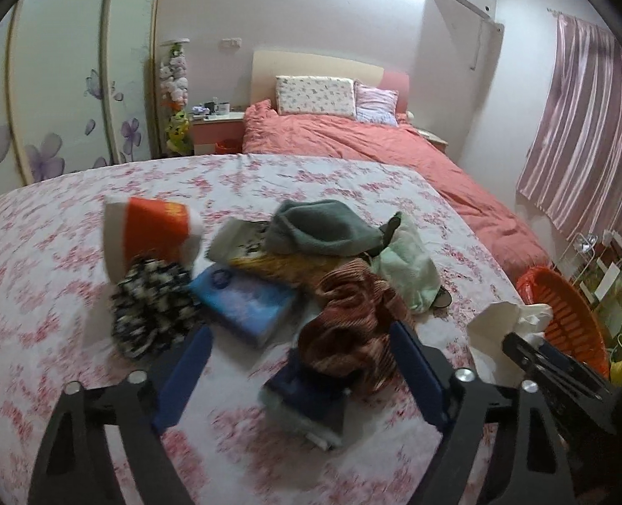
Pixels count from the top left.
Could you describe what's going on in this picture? A pile of small items, including crumpled cloths, a pine cone and some packets, sits on a table covered with a red and white patterned cloth, with dark gripper fingers reaching in from the bottom. Behind it is a bedroom with a bed under a coral-coloured cover, a striped curtain on the right and flower-decorated panels on the left. An orange basket stands off to the right.
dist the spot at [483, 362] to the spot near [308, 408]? 17 centimetres.
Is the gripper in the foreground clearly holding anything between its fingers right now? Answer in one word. No
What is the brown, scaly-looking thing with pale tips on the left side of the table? A pine cone
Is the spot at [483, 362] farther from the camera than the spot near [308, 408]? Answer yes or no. Yes.
